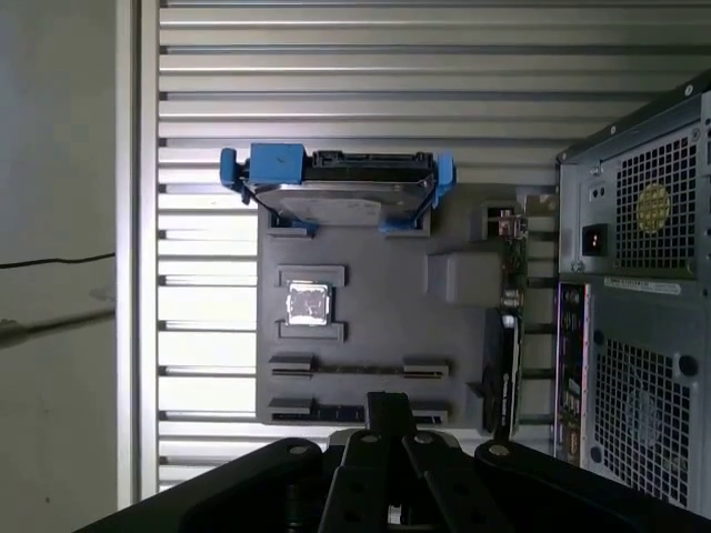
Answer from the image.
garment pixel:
No garment in view
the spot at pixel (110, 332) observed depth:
116cm
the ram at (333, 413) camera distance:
36cm
